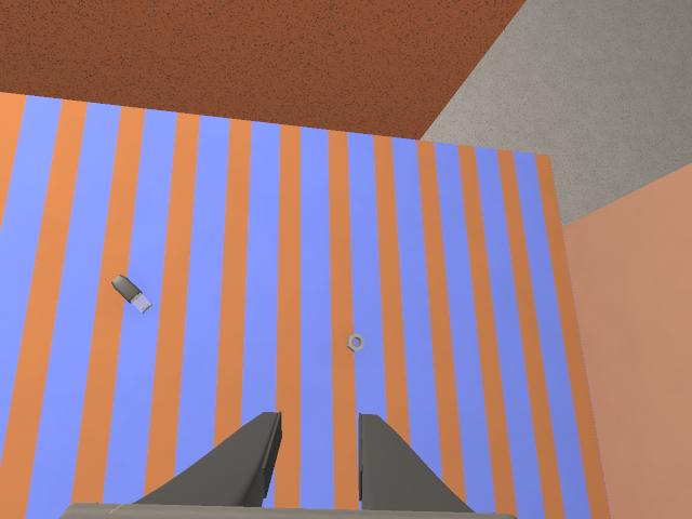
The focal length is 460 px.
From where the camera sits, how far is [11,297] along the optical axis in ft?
1.33

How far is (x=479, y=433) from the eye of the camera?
0.48 meters

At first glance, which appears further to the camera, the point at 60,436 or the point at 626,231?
the point at 626,231

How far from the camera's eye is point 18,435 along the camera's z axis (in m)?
0.38

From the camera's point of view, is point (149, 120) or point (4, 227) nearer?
point (4, 227)

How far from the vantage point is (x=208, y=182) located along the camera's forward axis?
47.9 cm

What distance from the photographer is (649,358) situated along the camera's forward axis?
713 millimetres

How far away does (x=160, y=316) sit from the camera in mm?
431

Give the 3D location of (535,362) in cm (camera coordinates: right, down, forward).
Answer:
(21.3, 11.6, 51.5)

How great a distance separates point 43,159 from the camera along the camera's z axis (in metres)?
0.44

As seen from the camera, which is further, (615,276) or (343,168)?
(615,276)

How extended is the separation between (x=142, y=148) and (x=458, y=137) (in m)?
1.17

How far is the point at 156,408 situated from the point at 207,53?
2.005 feet

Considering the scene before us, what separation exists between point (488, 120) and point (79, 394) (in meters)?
1.43

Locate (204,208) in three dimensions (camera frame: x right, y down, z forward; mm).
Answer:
(-145, -53, 470)

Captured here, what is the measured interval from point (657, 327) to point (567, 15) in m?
1.51

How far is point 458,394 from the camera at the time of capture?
0.48 meters
